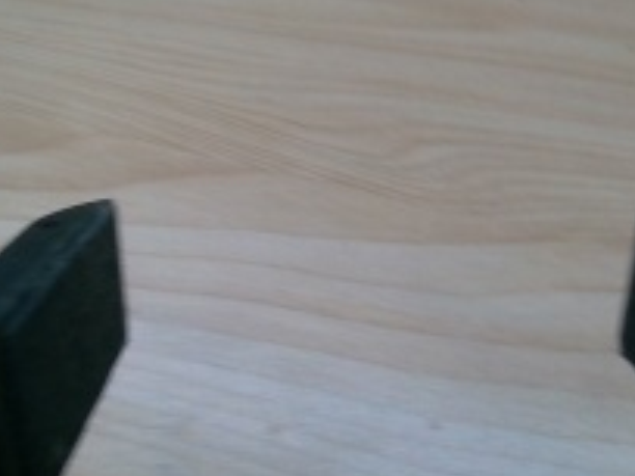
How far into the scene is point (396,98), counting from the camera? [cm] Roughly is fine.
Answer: 22 centimetres
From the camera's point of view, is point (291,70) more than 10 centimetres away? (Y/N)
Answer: Y
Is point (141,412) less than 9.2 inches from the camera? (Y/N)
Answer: Y
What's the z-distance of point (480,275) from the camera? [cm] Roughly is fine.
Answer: 17 centimetres
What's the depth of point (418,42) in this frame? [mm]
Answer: 237 millimetres
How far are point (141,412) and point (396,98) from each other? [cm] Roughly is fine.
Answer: 13 centimetres
